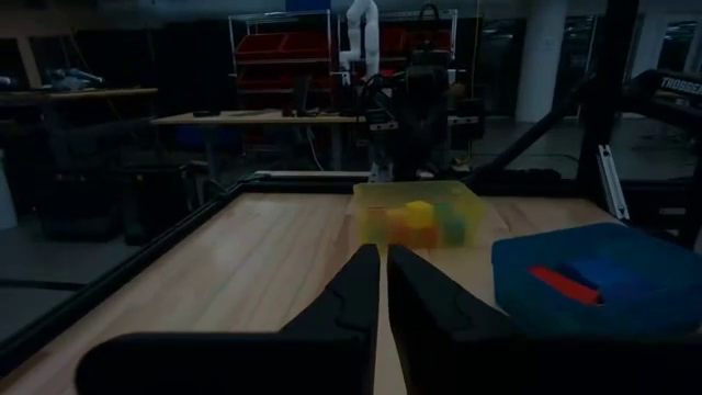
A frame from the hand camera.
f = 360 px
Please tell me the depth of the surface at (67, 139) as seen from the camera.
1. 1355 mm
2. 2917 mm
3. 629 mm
2.

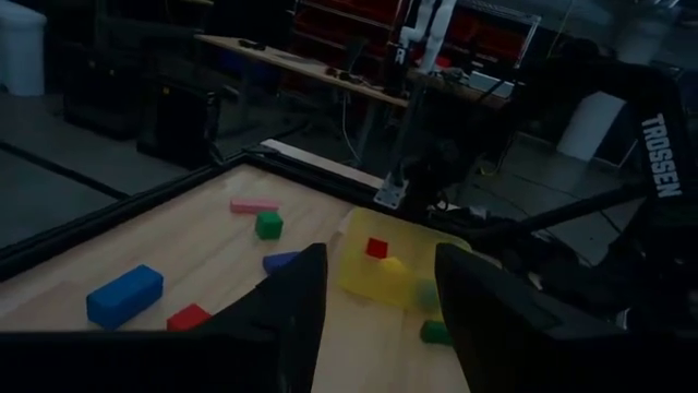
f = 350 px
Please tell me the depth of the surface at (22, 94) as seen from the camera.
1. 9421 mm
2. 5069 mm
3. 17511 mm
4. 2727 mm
4.

